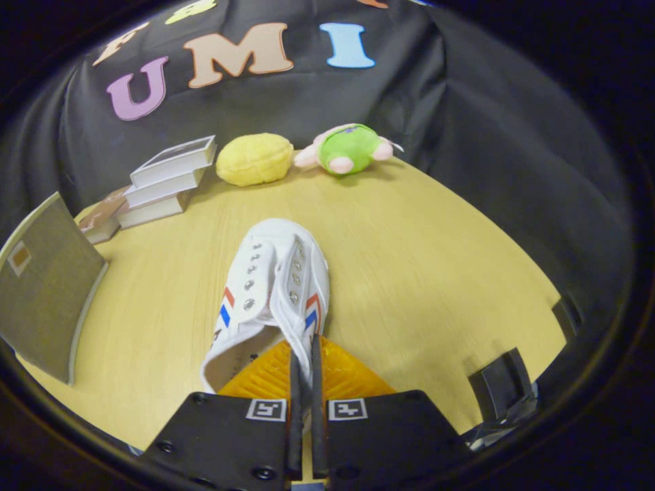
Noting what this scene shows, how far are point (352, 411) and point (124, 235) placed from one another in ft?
1.738

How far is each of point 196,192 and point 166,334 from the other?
1.339 ft

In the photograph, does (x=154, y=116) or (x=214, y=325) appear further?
(x=154, y=116)

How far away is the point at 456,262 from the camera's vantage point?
25.4 centimetres

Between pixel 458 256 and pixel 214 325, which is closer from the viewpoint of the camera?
pixel 214 325

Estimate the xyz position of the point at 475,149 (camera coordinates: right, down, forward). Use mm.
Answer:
(546, -407, 611)

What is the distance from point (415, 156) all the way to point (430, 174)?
12.9 cm

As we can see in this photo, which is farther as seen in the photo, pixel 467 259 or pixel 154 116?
pixel 154 116

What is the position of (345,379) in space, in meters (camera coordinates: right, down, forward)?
(0.010, 0.076, 0.092)

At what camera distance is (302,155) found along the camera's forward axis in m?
0.453

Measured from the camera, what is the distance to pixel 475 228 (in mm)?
314

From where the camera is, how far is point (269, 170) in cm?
42.1

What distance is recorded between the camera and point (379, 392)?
7.9cm

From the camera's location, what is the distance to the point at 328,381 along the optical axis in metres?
0.091

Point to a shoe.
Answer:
(270,286)

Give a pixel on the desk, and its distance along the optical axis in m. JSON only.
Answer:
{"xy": [427, 273], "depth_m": 0.241}

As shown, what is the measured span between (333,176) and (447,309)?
1.274ft

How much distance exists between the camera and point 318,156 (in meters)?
0.437

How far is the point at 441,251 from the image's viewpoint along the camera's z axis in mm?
270
